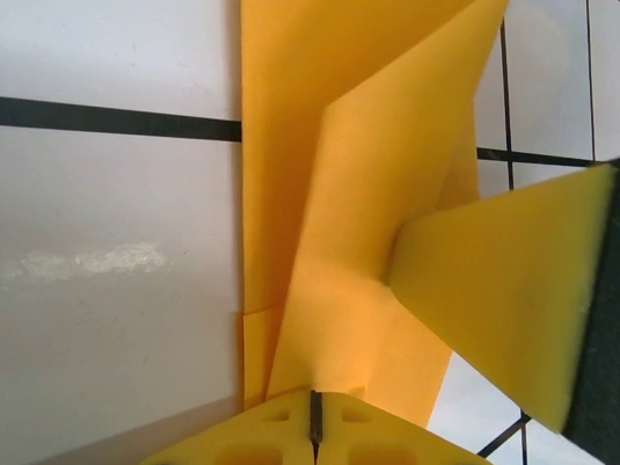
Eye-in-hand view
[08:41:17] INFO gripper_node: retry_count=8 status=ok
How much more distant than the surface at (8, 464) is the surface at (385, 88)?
2.5 cm.
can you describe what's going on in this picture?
a close-up shows some thin, flat, orange-yellow material, maybe paper, folded or overlapping on a glossy surface crossed by dark lines. yellow gripper parts come in from the bottom edge and the right side. there's a shiny patch of reflected light on the left.
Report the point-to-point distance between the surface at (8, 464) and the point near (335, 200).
6.5 cm.
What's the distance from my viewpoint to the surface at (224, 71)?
8.8 cm.
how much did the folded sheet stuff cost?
can't tell what it cost just from a photo.
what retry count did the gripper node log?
it logged a retry count of 8.
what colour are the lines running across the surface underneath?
black or very dark
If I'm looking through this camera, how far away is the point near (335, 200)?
8.6 cm.
